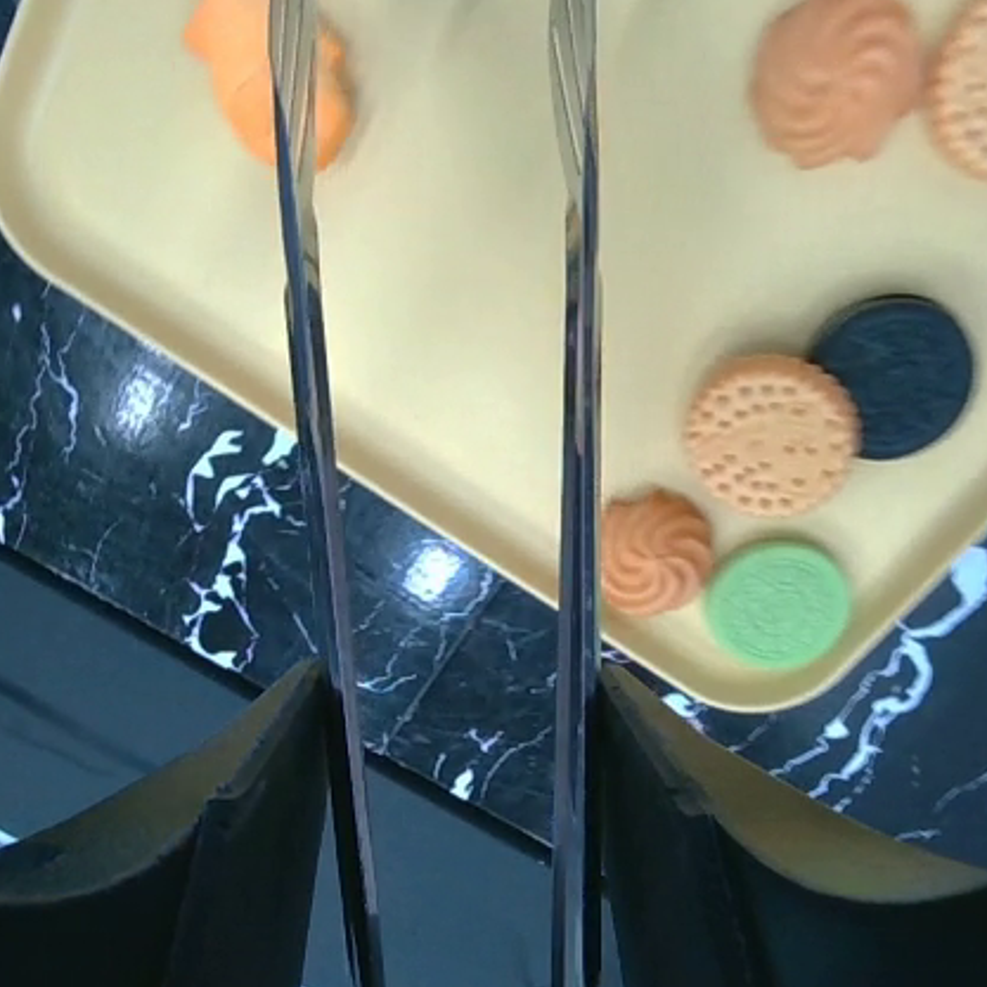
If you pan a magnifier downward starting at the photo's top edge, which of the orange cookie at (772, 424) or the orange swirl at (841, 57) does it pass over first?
The orange swirl.
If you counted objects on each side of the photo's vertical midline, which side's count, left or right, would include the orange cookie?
Right.
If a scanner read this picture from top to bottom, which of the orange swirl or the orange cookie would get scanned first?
The orange swirl.
